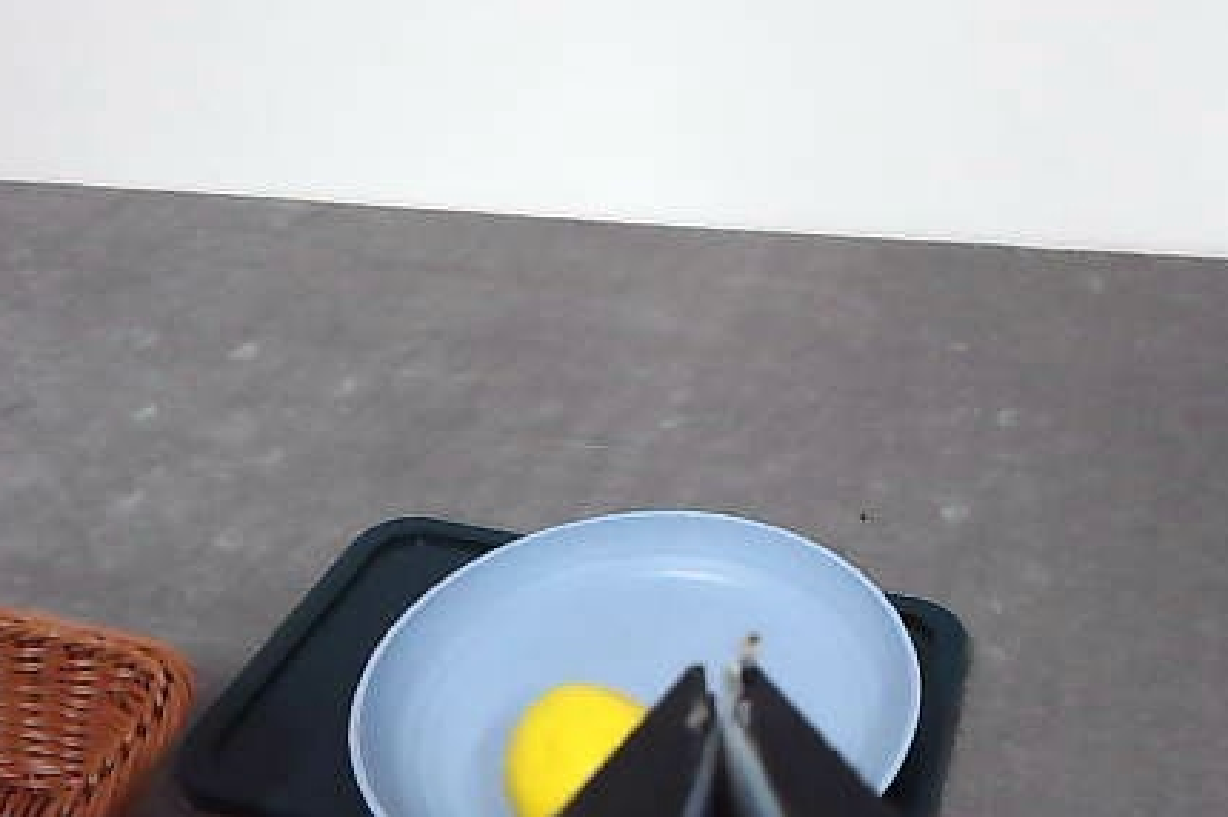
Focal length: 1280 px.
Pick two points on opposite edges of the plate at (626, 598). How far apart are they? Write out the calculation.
Physical size ≈ 19.9 cm
Edges: (349, 742), (898, 617)
Size in the image = √((898 − 349)² + (742 − 617)²) = 563 px
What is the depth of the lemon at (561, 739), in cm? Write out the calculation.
Physical size ≈ 4.3 cm
Edges: (511, 795), (607, 690)
Size in the image = √((607 − 511)² + (795 − 690)²) = 142 px
Distance from the camera = focal length × physical size / size in the image = 1280 × 4.3 / 142 = 38.8 cm
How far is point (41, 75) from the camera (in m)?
0.906
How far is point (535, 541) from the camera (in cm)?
52.8
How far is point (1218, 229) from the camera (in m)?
0.766
